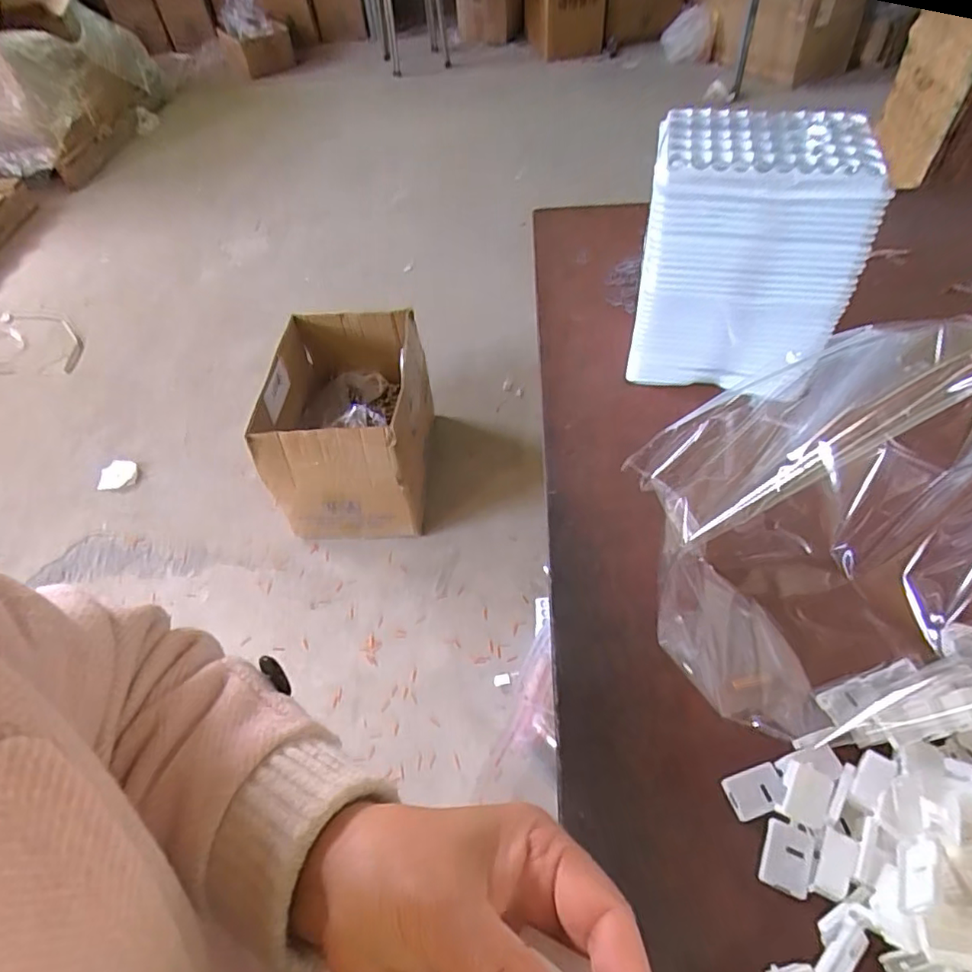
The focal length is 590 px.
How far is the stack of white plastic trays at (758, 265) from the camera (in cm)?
41.4
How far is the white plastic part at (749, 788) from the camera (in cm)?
28.6
